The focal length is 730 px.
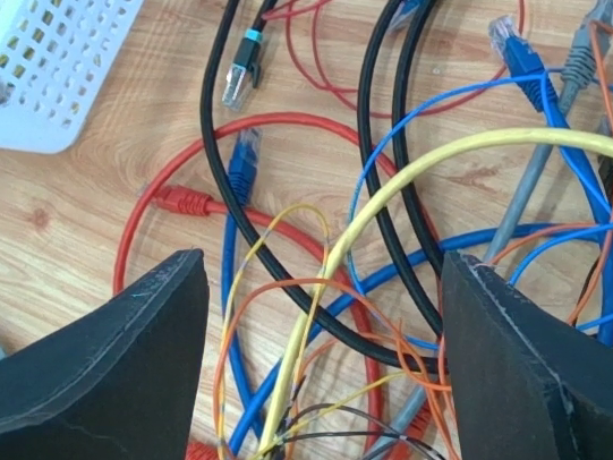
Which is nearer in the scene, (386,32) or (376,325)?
(376,325)

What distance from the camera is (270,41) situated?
15.82 inches

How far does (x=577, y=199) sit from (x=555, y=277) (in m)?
0.034

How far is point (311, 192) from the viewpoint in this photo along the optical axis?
0.364 m

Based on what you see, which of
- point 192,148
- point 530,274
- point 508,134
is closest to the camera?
point 508,134

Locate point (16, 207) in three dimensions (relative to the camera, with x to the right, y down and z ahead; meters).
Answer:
(-0.178, -0.014, 0.453)

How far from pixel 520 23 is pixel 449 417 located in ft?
0.588

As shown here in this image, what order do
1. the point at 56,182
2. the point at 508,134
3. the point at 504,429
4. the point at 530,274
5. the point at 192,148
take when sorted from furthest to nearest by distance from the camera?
the point at 56,182, the point at 192,148, the point at 530,274, the point at 508,134, the point at 504,429

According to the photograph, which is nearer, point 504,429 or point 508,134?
point 504,429

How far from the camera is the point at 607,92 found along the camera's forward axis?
30.6 cm

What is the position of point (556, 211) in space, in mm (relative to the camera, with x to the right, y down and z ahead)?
(107, -8, 307)

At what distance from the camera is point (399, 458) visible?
30.5 centimetres

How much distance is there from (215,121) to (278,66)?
0.046 metres

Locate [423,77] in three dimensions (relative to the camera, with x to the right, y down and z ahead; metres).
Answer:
(0.058, -0.075, 0.353)

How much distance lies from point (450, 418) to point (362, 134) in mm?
131

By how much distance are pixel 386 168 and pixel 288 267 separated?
0.223 feet

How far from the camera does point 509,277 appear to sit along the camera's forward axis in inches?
12.20

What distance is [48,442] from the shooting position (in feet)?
0.229

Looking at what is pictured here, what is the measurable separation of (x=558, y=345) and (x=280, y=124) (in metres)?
0.295

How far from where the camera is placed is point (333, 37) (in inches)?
15.09

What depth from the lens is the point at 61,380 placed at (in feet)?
0.278

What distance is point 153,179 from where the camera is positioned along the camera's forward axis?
0.411m

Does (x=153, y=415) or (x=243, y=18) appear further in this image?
(x=243, y=18)
